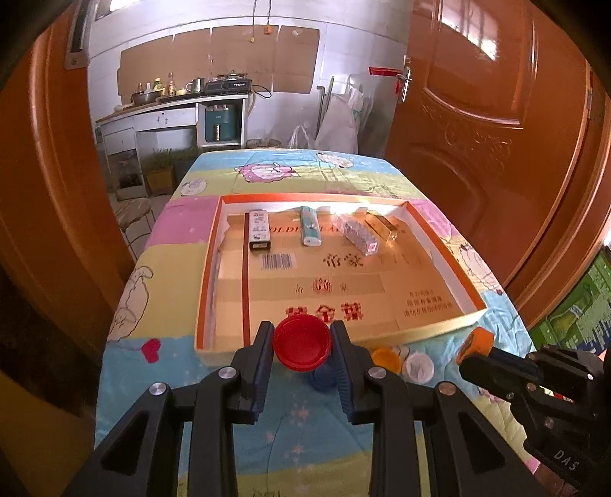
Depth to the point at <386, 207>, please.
From the lens, the point at <386, 207> is about 360 millimeters away.
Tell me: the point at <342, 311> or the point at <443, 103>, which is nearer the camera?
The point at <342, 311> and the point at <443, 103> differ in depth, and the closer of them is the point at <342, 311>.
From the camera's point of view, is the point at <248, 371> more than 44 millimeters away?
yes
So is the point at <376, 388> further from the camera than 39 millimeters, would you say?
yes
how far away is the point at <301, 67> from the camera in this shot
In this image, the depth of the point at <301, 67> is roughly 1433 millimeters.
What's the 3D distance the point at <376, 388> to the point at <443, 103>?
The 3D distance between the point at <376, 388> and the point at <443, 103> comes to 934 millimeters.
